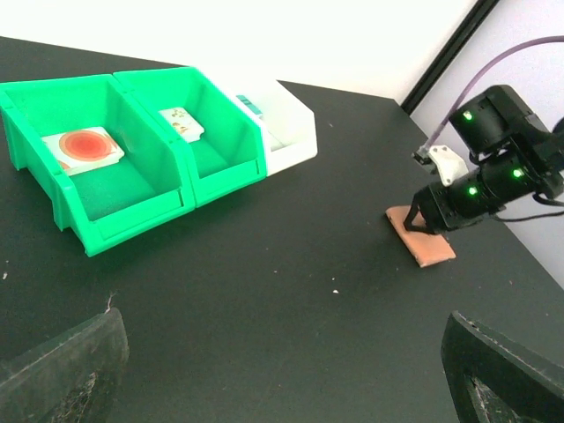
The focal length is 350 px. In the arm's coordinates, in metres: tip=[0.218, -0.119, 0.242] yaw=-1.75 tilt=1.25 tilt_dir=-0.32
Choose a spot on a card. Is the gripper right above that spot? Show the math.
Card: at (83, 150)
Going straight down, the gripper lands: below the picture
Offset right in the picture ~ -0.163 m
Offset up in the picture ~ 0.284 m
Picture right, in the arm's axes = (cos(yaw), sin(yaw)) = (cos(-1.75), sin(-1.75)) = (-0.178, -0.984)
Picture up, in the arm's axes = (-sin(yaw), cos(yaw)) = (0.984, -0.178)
Move = offset right * picture right + offset up * picture up = -0.163 * (-0.178, -0.984) + 0.284 * (0.984, -0.178) = (0.308, 0.110) m
Target = tip + move = (0.218, -0.119) + (0.308, 0.110) = (0.526, -0.009) m
Length of the move = sqrt(0.308**2 + 0.110**2) = 0.327 m
Lined up (within 0.02 m)? 0.327 >= 0.02, so no
